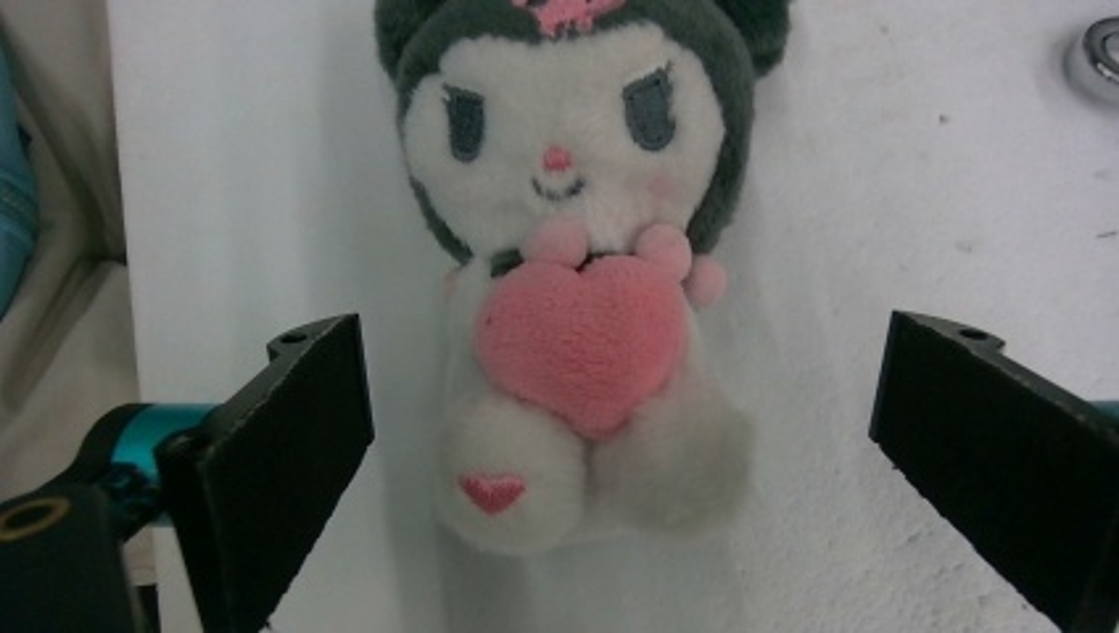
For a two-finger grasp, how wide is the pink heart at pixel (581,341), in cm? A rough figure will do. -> Around 3 centimetres
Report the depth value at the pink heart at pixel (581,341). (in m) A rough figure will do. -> Around 0.07 metres
